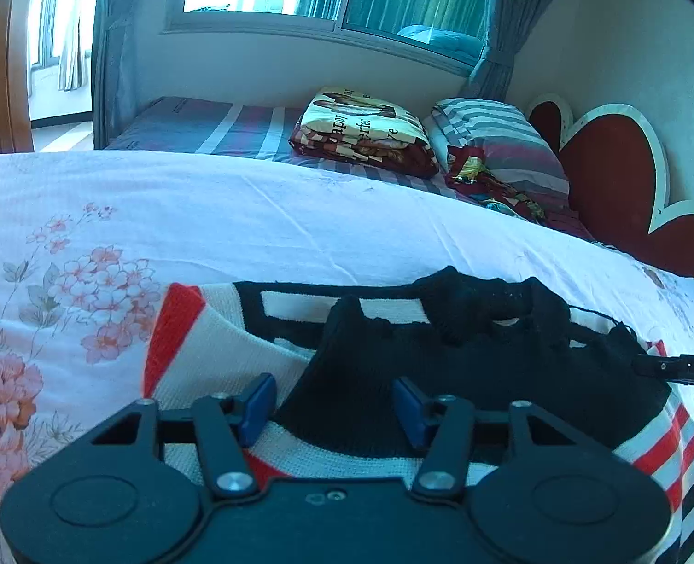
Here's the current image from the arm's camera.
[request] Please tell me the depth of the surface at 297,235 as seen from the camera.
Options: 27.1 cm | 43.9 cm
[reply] 27.1 cm
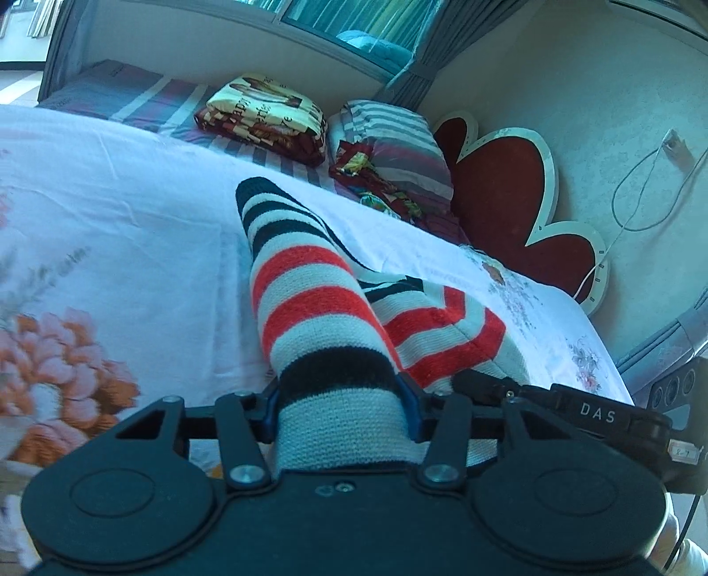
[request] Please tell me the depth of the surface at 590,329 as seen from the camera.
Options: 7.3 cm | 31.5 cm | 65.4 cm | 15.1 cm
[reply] 65.4 cm
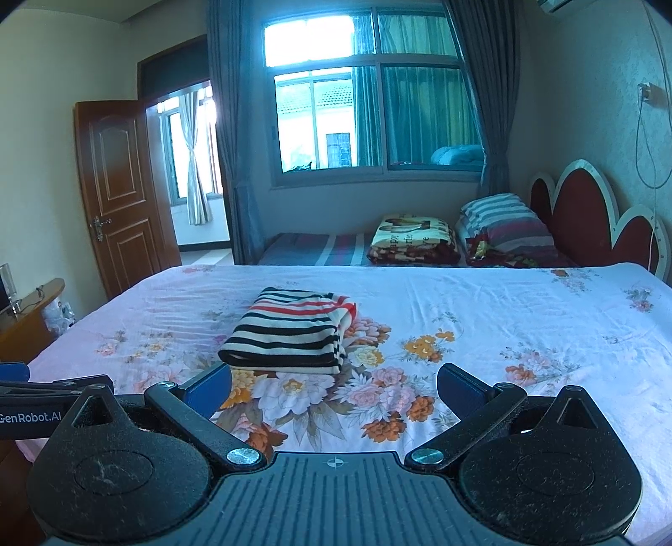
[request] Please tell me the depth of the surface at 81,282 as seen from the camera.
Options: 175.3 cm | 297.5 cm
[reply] 175.3 cm
